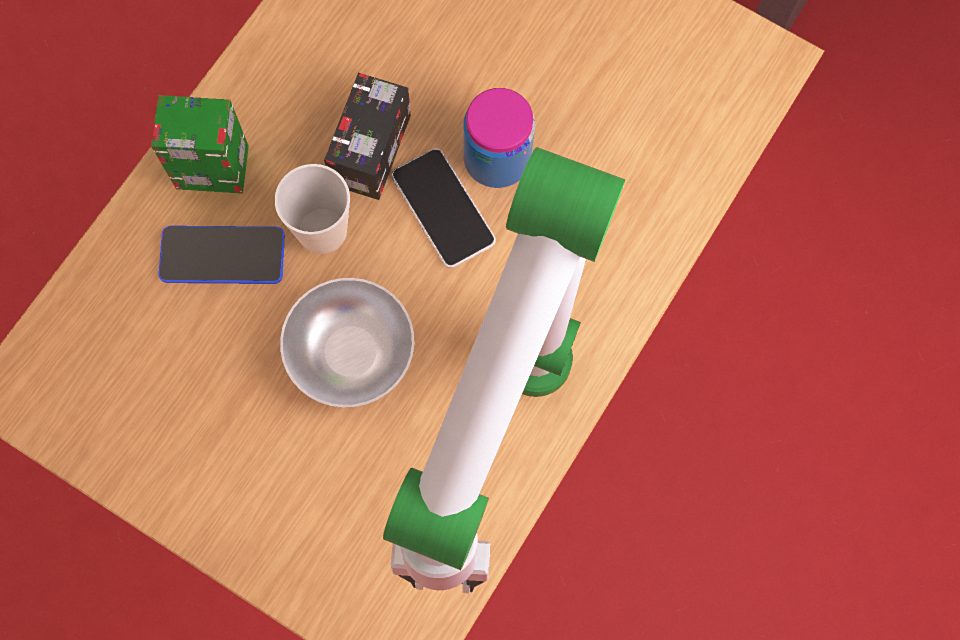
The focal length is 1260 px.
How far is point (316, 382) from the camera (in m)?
1.510
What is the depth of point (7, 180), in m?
2.567
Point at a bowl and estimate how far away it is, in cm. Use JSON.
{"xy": [347, 342], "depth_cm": 153.5}
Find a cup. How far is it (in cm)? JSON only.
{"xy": [314, 206], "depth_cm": 157.4}
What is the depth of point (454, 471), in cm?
102.9
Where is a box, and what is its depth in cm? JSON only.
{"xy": [369, 134], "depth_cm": 152.8}
